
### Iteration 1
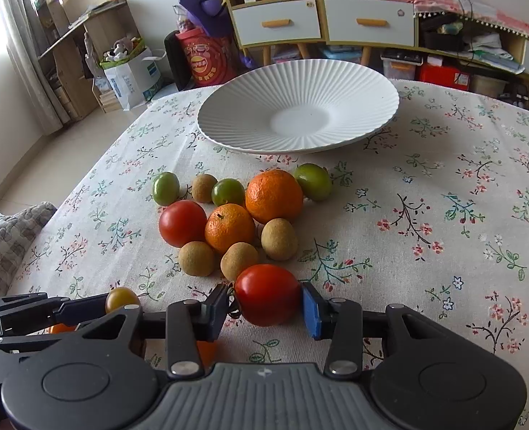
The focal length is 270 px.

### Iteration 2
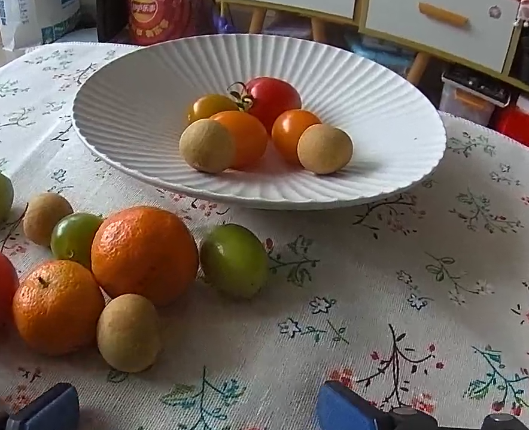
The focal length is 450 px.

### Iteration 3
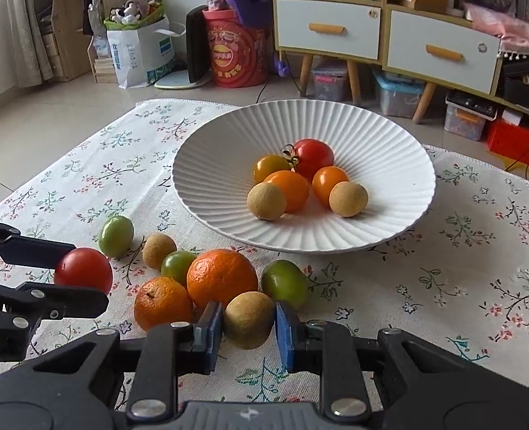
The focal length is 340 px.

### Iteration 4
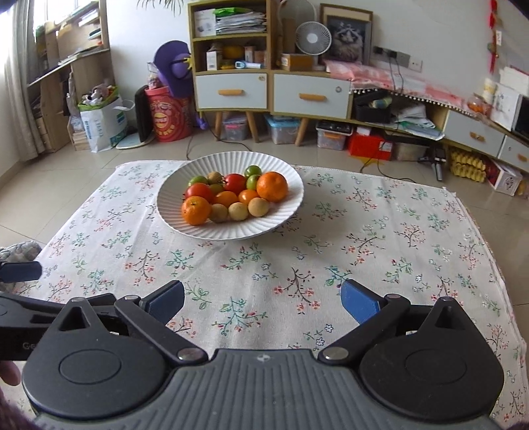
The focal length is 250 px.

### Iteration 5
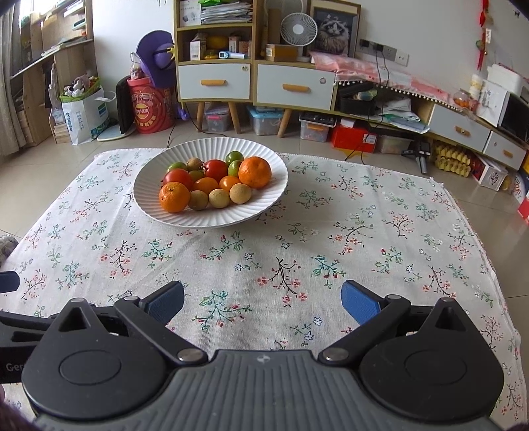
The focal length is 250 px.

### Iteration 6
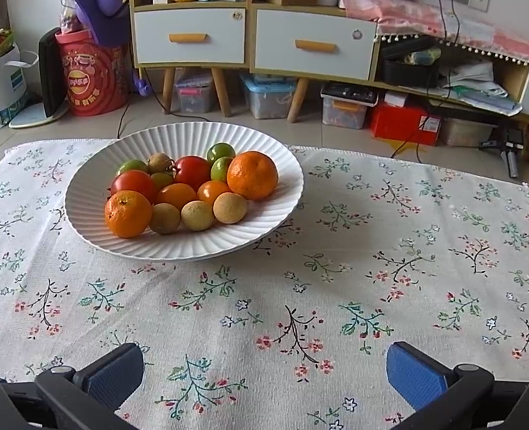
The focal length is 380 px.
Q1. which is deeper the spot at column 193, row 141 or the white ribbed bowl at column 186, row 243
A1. the spot at column 193, row 141

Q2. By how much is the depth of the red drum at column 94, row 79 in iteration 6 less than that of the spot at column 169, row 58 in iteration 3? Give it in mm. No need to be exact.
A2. 254mm

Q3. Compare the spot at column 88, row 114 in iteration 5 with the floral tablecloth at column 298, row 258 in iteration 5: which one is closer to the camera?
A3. the floral tablecloth at column 298, row 258 in iteration 5

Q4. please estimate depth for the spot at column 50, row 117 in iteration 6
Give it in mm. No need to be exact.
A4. about 1256mm

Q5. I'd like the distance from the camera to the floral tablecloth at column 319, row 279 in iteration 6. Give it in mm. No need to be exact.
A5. about 287mm

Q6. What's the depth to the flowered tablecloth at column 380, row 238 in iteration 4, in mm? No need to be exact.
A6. about 319mm

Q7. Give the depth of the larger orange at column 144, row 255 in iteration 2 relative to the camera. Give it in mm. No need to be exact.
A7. about 155mm

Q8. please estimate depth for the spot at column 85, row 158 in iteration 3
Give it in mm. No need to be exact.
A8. about 364mm

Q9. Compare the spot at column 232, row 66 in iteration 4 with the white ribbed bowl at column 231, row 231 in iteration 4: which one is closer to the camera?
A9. the white ribbed bowl at column 231, row 231 in iteration 4

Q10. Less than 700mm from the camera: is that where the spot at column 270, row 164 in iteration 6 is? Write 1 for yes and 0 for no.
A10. 1

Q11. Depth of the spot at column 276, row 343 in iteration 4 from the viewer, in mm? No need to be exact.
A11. about 220mm

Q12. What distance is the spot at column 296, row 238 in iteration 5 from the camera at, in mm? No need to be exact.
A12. about 293mm

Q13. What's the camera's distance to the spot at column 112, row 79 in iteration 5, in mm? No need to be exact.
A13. about 1205mm

